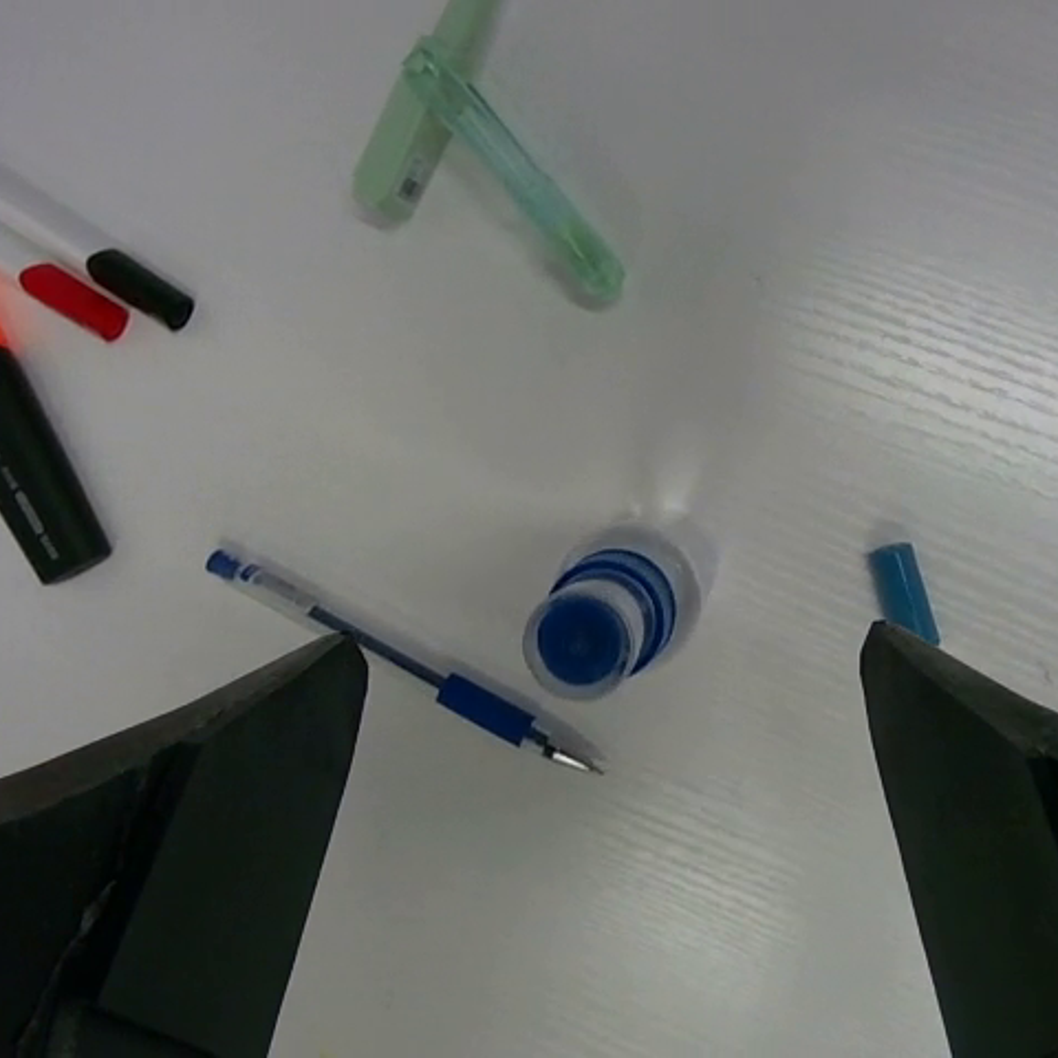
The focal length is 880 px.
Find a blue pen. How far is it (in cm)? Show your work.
Pixel: (263, 583)
Edges: (213, 554), (598, 773)
Apparent size = √((598 - 213)² + (773 - 554)²) = 443 px
Real size ≈ 13.7 cm
Distance = focal length × real size / apparent size = 880 × 13.7 / 443 = 27.2 cm
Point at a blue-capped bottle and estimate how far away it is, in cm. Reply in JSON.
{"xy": [620, 611], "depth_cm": 13.9}
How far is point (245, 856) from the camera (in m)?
0.105
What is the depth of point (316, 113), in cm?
26.2
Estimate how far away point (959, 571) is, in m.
0.247
